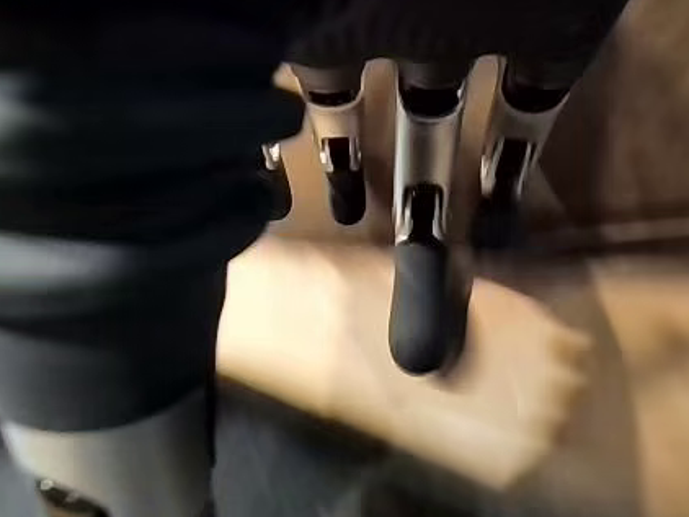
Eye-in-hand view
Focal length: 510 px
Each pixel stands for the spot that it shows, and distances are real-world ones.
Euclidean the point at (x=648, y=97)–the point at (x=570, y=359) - 87 mm
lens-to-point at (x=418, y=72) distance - 129 mm
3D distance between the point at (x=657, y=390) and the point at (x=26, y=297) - 166 mm
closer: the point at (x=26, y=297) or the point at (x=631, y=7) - The point at (x=26, y=297)
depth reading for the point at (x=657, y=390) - 153 mm
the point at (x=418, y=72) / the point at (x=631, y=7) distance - 73 mm
